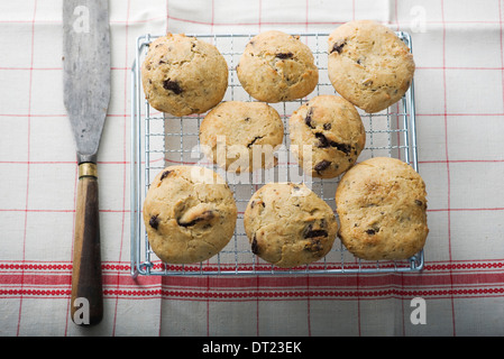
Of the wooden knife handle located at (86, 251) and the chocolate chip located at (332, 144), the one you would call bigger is the wooden knife handle.
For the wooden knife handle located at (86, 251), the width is 2 centimeters.
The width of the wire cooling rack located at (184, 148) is 24 centimeters.
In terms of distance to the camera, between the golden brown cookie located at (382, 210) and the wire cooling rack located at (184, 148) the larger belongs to the wire cooling rack.
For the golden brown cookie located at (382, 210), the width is 7 centimeters.
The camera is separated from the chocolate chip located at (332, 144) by 53 centimeters.
